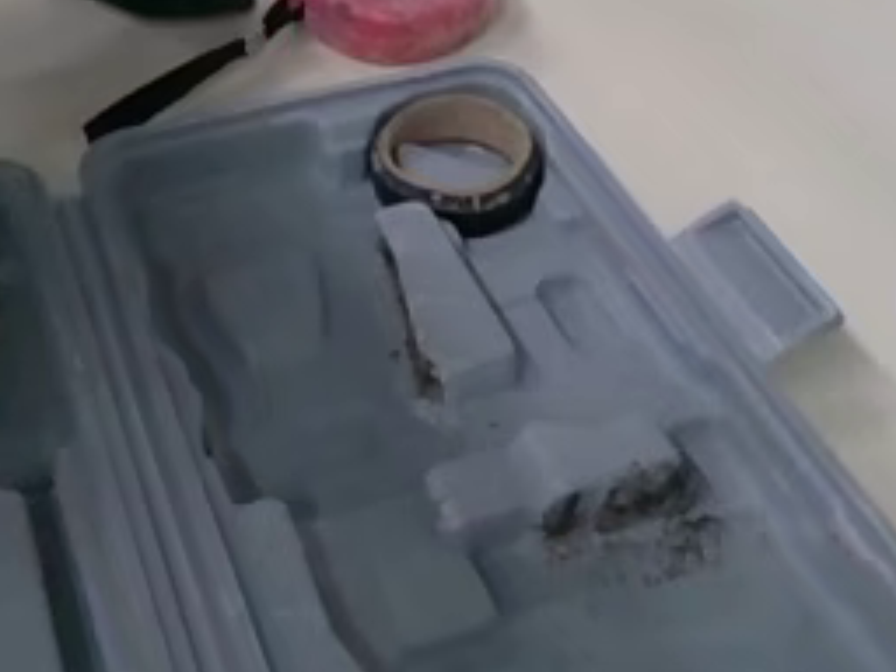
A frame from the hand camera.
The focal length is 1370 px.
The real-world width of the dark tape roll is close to 0.044 m.
